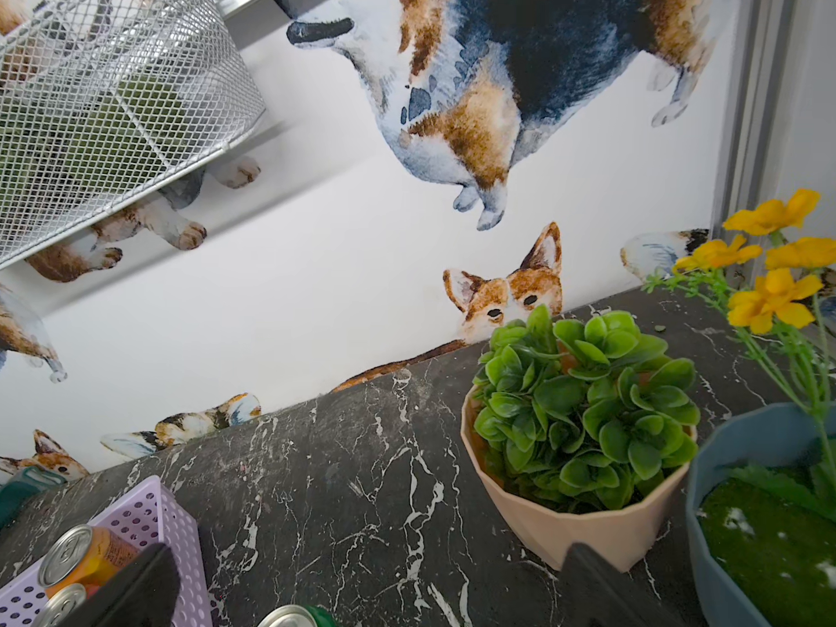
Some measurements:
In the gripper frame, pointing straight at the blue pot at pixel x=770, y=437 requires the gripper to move down.
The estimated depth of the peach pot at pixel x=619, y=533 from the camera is 0.224 metres.
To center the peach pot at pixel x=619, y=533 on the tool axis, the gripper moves 0.143 metres to the right and 0.105 metres down.
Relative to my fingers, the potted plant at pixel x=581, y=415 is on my right.
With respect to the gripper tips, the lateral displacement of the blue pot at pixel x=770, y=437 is 0.225 metres to the right.
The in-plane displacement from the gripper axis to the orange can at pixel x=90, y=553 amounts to 0.270 metres to the left and 0.251 metres down.
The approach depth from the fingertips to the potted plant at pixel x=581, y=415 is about 0.126 metres.
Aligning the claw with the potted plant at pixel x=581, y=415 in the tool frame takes 0.124 metres to the right and 0.053 metres down.
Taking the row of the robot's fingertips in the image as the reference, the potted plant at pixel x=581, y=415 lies above it.
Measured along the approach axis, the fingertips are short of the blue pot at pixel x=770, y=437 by 0.112 metres.
